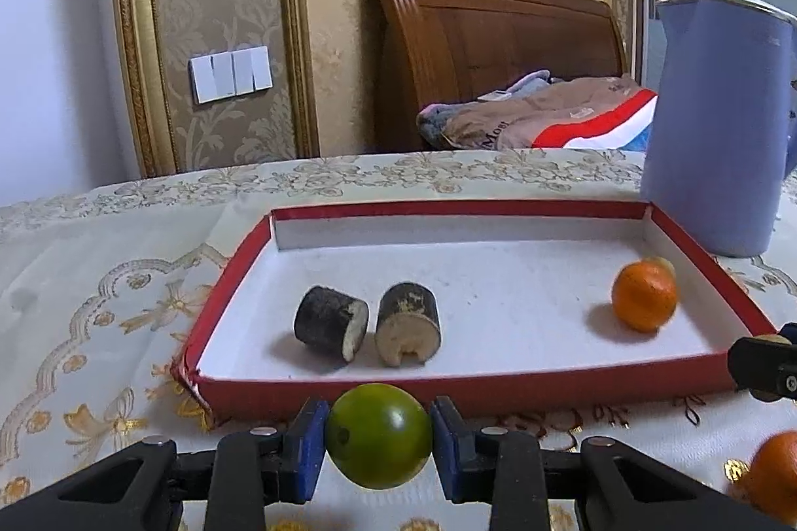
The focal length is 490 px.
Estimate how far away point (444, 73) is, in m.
1.22
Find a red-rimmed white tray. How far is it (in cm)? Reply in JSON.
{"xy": [519, 276], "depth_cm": 34.2}
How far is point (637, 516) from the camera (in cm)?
6.3
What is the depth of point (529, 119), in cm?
108.1
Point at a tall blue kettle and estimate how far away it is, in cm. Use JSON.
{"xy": [726, 143], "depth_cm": 33.1}
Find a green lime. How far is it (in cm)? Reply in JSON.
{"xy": [377, 429], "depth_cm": 13.6}
